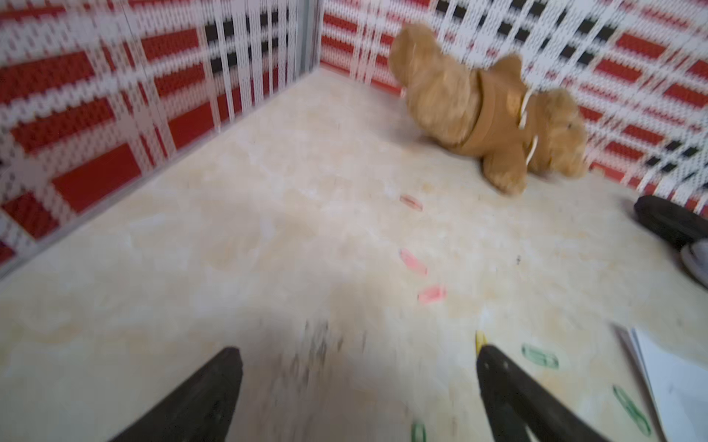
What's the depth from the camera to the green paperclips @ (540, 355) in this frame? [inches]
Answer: ~7.7 in
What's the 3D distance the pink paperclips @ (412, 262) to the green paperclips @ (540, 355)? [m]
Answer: ~0.119 m
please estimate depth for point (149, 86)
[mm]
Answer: ~254 mm
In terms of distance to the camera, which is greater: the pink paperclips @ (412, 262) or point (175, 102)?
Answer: point (175, 102)
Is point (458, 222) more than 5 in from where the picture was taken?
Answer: yes
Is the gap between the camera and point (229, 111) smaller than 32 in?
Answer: yes
